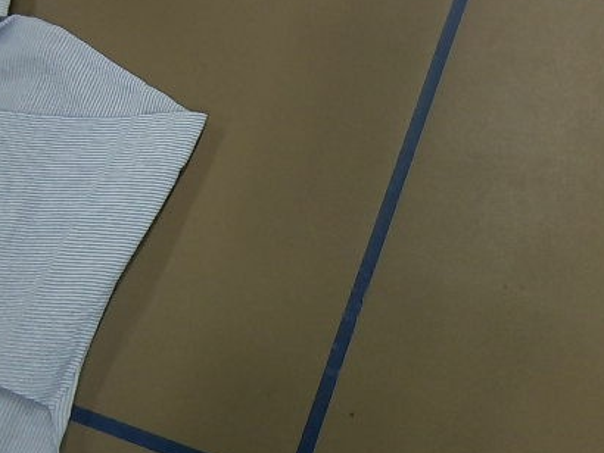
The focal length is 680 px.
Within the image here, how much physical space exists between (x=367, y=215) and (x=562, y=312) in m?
0.14

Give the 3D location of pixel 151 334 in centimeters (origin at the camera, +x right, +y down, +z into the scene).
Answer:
(-10.0, 7.2, 45.4)

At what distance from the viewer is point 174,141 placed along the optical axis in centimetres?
48.8

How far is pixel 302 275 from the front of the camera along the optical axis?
0.46 m

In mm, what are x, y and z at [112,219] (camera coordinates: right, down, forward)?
(-131, -4, 475)

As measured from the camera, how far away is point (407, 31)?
1.659ft

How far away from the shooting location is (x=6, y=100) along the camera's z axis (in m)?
0.52

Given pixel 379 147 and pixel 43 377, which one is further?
pixel 379 147

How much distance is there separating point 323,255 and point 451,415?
0.13 metres

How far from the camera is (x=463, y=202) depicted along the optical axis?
462 millimetres

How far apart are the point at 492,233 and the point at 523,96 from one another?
0.344ft

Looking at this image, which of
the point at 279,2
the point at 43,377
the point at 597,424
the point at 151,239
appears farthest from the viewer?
the point at 279,2

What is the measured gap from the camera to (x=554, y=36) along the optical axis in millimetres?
494

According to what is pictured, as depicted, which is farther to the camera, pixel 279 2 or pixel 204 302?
pixel 279 2

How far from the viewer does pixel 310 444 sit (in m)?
0.42

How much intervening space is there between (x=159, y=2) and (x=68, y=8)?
0.238ft

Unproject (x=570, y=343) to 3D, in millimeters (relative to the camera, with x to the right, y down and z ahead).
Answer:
(171, 75, 428)

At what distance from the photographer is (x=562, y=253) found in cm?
44.6

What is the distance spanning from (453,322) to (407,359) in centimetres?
3.8

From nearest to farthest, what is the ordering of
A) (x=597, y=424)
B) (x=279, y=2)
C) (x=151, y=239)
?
(x=597, y=424) < (x=151, y=239) < (x=279, y=2)

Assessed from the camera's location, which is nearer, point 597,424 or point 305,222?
point 597,424

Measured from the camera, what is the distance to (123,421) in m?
0.44

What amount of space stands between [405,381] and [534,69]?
0.790ft
